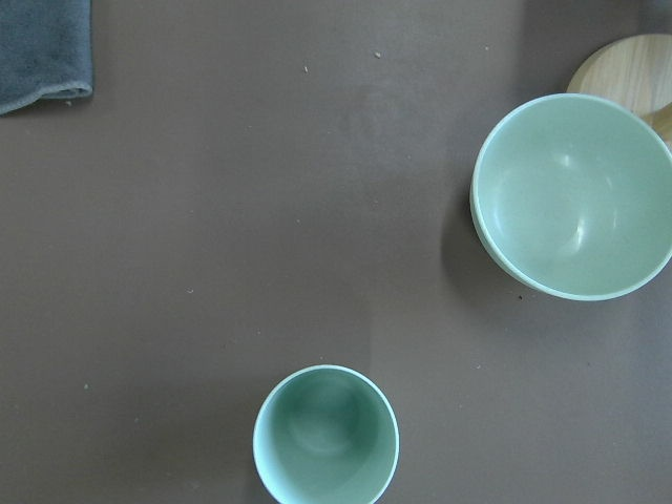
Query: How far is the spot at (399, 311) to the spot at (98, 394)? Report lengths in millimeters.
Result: 216 millimeters
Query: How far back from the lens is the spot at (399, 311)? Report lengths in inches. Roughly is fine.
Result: 14 inches
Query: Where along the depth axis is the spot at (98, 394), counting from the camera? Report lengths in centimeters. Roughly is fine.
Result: 33 centimeters
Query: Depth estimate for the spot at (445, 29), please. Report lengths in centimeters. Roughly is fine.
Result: 38 centimeters
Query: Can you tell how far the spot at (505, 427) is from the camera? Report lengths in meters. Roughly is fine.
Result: 0.34 meters
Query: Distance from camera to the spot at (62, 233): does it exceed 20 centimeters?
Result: Yep
